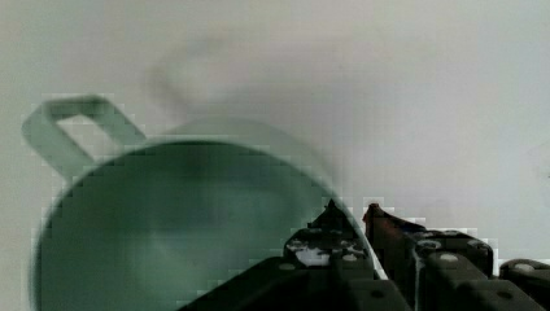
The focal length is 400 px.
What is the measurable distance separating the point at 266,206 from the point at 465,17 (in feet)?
0.463

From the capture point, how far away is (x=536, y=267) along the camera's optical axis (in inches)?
4.32

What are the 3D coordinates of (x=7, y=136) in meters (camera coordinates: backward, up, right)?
(-0.198, 0.007, -0.135)

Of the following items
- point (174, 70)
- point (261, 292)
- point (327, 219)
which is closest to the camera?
point (261, 292)

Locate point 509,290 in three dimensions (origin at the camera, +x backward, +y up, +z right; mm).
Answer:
(-88, -31, 50)

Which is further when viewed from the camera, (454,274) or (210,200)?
(210,200)

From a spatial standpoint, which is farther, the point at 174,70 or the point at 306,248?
the point at 174,70

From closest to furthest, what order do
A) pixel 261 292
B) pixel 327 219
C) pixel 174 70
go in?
1. pixel 261 292
2. pixel 327 219
3. pixel 174 70

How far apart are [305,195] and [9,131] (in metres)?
0.150

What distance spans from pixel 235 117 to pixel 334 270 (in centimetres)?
12.0

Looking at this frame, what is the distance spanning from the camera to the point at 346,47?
8.11 inches

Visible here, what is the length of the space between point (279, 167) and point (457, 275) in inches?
4.49

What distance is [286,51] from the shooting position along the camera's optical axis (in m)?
0.206

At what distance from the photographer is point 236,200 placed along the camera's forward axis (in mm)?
208

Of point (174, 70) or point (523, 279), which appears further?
point (174, 70)

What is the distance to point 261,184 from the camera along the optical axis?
8.17 inches

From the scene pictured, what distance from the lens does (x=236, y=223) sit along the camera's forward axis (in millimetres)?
210

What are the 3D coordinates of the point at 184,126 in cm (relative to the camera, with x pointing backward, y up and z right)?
(-20.5, 1.3, -4.9)

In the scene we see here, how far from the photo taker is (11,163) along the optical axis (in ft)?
0.648

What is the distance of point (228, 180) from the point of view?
0.205 meters

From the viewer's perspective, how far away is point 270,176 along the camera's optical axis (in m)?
0.207

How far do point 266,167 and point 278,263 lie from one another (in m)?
0.098
